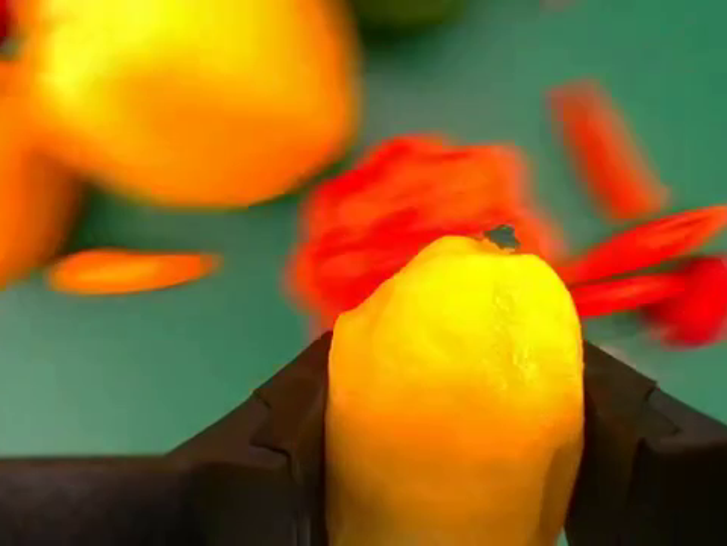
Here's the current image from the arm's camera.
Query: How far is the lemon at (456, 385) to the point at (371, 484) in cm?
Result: 2.0
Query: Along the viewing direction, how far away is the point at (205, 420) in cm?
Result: 20.6
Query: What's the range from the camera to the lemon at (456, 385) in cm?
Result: 7.0
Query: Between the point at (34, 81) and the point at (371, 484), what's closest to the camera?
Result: point at (371, 484)
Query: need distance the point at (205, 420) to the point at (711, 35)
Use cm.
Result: 25.9
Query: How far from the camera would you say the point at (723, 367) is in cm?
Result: 20.1
